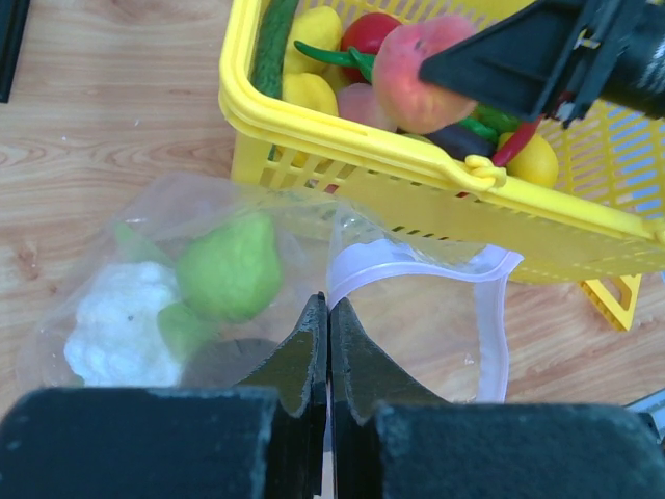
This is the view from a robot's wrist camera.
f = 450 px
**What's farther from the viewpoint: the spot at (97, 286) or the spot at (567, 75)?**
spot at (97, 286)

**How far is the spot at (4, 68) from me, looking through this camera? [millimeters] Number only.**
387

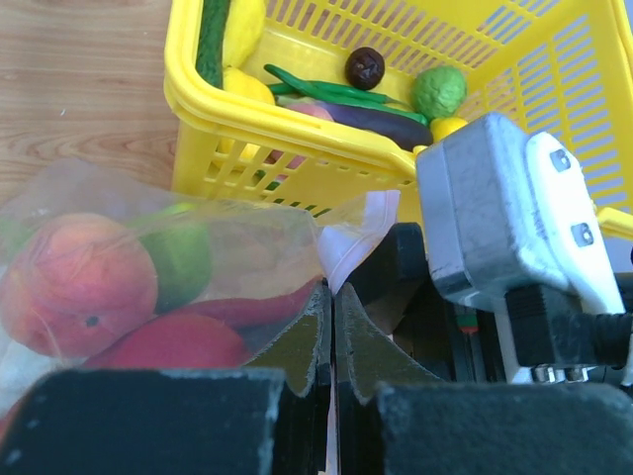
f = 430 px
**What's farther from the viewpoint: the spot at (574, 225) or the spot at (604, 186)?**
spot at (604, 186)

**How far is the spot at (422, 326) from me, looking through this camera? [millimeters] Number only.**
156

